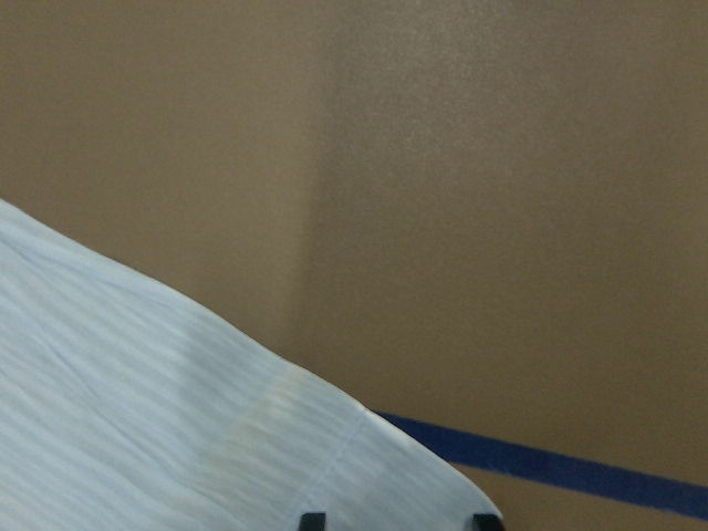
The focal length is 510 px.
Question: Does the spot at (149, 219) lie beyond 30cm of the camera? Format: JSON
Answer: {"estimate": false}

Question: What distance is the spot at (301, 449) from the camera at in cm? Roughly is fine. Format: JSON
Answer: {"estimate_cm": 15}

Question: how about the spot at (154, 503), is it farther than 20cm from the camera
Format: JSON
Answer: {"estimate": false}

